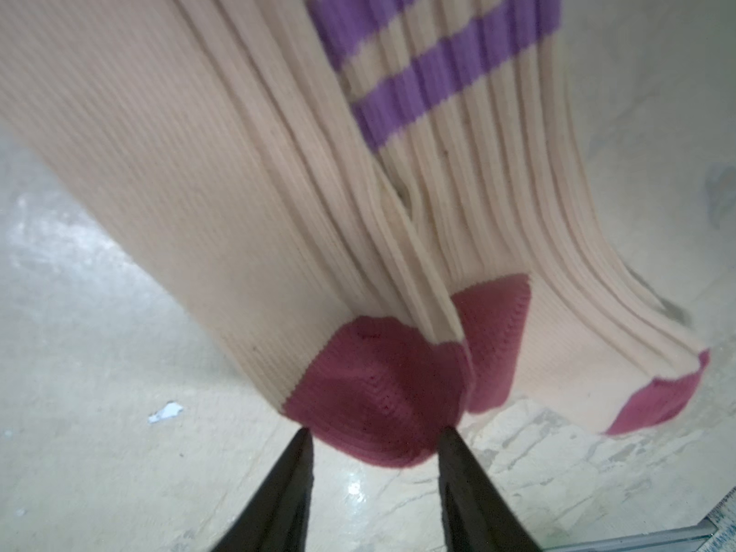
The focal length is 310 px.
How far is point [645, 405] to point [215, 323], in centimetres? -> That's roughly 24.0 centimetres.
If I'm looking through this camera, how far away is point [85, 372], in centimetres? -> Estimated at 9.5 centimetres.
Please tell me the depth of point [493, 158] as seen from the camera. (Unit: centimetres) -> Maybe 9.4 centimetres.
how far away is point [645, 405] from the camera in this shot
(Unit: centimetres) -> Somewhere near 18.4 centimetres.
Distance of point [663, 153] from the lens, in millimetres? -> Around 118 millimetres.
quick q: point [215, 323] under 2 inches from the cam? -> no
